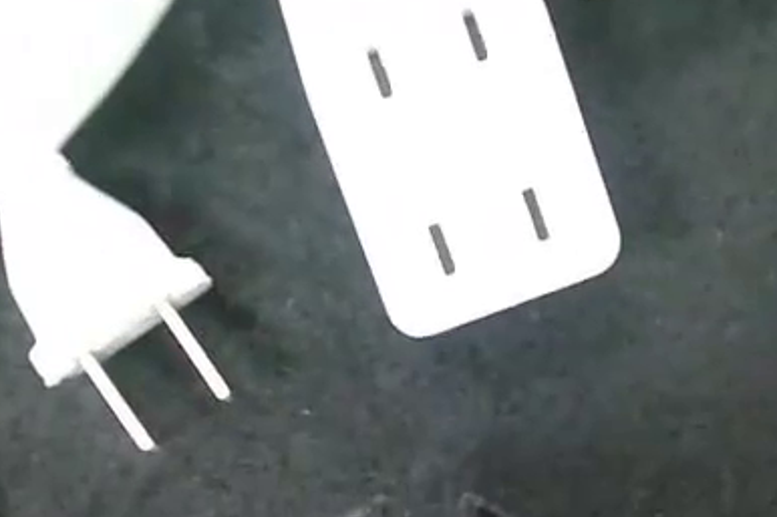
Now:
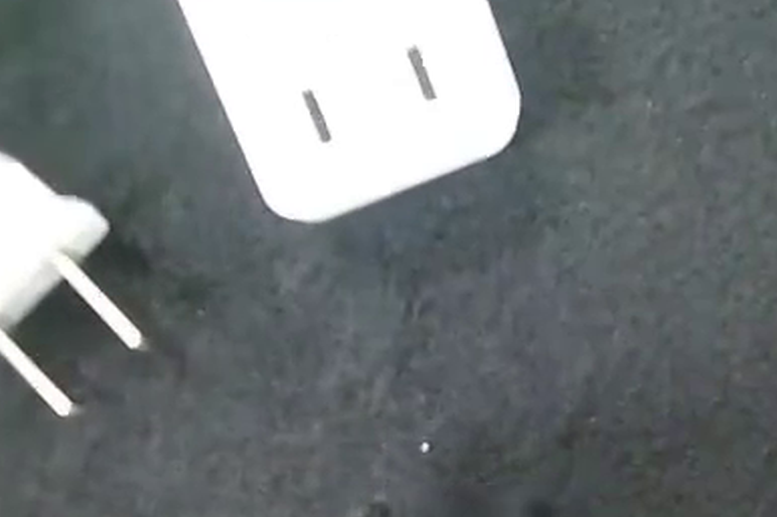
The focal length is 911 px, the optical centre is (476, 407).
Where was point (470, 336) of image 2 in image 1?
[550, 436]
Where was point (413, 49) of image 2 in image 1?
[529, 190]
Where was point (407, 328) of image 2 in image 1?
[494, 427]
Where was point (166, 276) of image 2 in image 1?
[276, 375]
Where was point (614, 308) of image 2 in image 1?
[684, 413]
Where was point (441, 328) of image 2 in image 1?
[525, 428]
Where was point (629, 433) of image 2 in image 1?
out of view
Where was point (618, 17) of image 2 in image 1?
[696, 158]
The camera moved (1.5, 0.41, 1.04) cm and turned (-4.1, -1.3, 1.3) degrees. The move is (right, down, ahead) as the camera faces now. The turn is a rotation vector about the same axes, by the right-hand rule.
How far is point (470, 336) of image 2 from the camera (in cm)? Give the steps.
In image 1: (550, 436)
Lens distortion: small
With the camera's turn undone = (550, 436) rotated by (4.1, 1.3, -1.3) degrees = (571, 369)
Disparity in x = 571 - 470 = 101 px
Pixels from centre = 571 - 476 = 95 px
Depth = (focal length * move right - pixels from centre * move ahead) / disparity = (911 * 1.5 - 95 * 1.04) / 101 = (1366.5 - 98.8) / 101 = 1267.7 / 101 = 12.6 cm
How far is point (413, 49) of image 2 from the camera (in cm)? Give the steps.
In image 1: (529, 190)
Lens distortion: small
With the camera's turn undone = (529, 190) rotated by (4.1, 1.3, -1.3) degrees = (545, 118)
Disparity in x = 545 - 413 = 132 px
Pixels from centre = 545 - 476 = 69 px
Depth = (focal length * move right - pixels from centre * move ahead) / disparity = (911 * 1.5 - 69 * 1.04) / 132 = (1366.5 - 71.76) / 132 = 1294.74 / 132 = 9.8 cm
